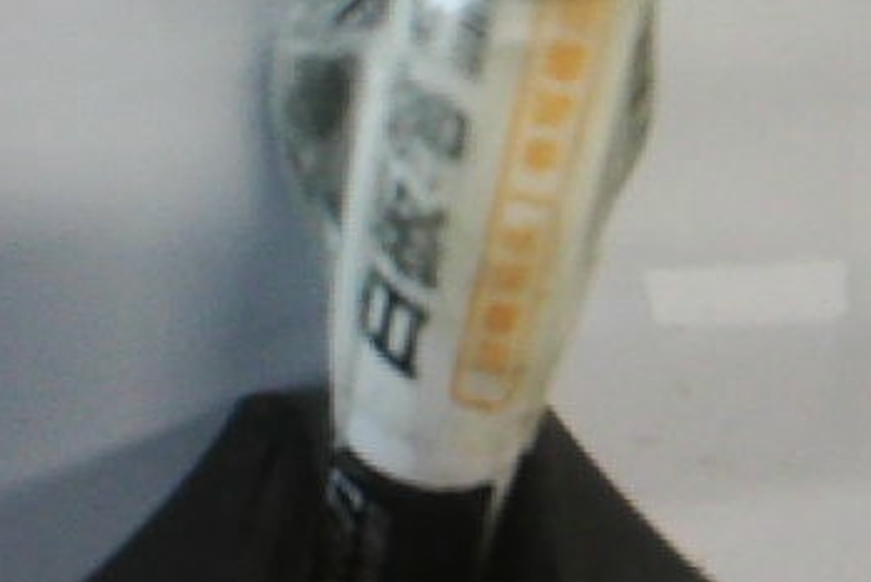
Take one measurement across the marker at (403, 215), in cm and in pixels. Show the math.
Real size ≈ 2.3 cm
Opposite edges: (299, 186), (589, 269)
Apparent size = √((589 - 299)² + (269 - 186)²) = 302 px
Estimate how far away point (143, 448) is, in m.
0.125
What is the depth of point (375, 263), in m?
0.085
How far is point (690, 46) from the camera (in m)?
0.108
